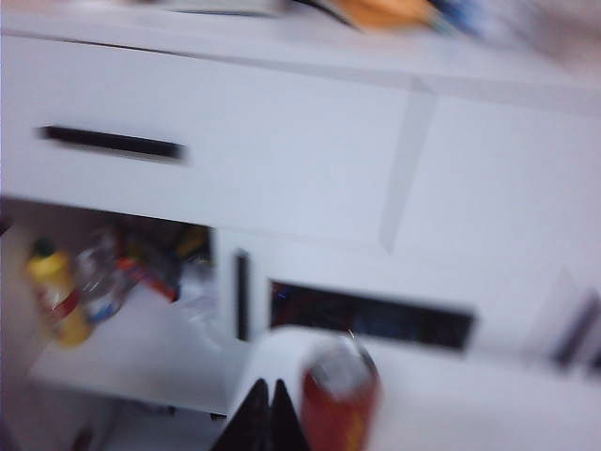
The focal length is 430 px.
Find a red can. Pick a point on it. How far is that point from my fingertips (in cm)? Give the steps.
Where the fingertips would meet: at (265, 390), depth ≈ 9.6 cm
Red can: at (341, 382), depth ≈ 33.2 cm
Ahead = object depth − fingertip depth = 33.2 − 9.6 = 23.6 cm
Right of the fingertips ≈ 3.6 cm
Down from the fingertips ≈ 8.6 cm
Distance = √(ahead² + right² + down²) = √(23.6² + 3.6² + 8.6²) = 25.4 cm
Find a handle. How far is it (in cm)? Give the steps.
Location: (107, 141)
Edge pixels: (40, 132), (180, 151)
Apparent span = √((180 − 40)² + (151 − 132)²) = 141 px
Real span ≈ 14.9 cm
Depth = focal length × real span / apparent span = 430 × 14.9 / 141 = 45.4 cm
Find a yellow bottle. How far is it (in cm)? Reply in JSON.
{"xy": [47, 268], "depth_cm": 71.2}
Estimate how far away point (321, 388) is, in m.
0.329
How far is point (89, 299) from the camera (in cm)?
82.6
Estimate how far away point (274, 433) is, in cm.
7.9
